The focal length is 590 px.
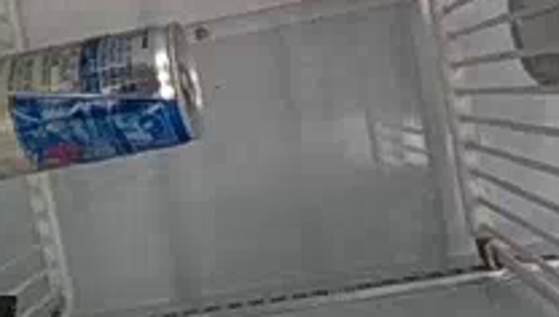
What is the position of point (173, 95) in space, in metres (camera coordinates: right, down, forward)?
(-0.042, -0.025, 0.224)

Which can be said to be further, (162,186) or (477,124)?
(162,186)

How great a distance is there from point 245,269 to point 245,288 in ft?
0.04

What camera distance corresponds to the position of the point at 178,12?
0.38m

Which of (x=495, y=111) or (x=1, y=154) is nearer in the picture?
(x=1, y=154)

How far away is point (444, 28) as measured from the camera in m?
0.36

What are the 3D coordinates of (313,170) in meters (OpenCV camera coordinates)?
(0.022, 0.008, 0.412)

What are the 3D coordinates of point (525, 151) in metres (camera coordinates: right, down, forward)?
(0.164, -0.005, 0.409)

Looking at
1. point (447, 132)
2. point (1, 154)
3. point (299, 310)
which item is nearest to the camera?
point (1, 154)

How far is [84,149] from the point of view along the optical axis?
23.2 centimetres

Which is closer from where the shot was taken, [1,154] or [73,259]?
[1,154]

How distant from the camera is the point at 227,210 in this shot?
0.42 meters

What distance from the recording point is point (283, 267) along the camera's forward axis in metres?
0.42

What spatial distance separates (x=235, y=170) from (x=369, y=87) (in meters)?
0.11

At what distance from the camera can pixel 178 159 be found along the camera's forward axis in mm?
411

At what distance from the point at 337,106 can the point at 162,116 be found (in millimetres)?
200

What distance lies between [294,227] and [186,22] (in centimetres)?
16.0

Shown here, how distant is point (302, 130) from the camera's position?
409mm

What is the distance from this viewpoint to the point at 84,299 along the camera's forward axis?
425 mm

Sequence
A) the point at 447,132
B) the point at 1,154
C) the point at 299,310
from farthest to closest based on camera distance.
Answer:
the point at 447,132, the point at 299,310, the point at 1,154

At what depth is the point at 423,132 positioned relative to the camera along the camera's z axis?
0.41 meters

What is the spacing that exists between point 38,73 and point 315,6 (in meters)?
0.21

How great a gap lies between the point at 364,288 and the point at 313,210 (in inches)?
2.67
